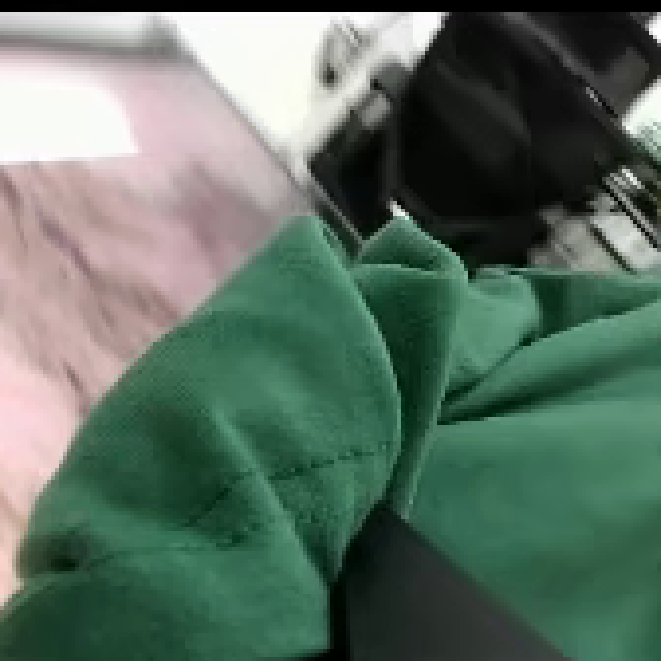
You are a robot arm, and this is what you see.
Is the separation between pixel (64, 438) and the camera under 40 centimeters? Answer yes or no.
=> no
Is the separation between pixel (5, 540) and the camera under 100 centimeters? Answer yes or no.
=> yes
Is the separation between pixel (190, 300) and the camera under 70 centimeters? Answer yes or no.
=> no
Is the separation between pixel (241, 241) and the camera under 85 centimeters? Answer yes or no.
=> no
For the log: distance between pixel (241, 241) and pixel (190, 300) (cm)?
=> 17.4 centimeters
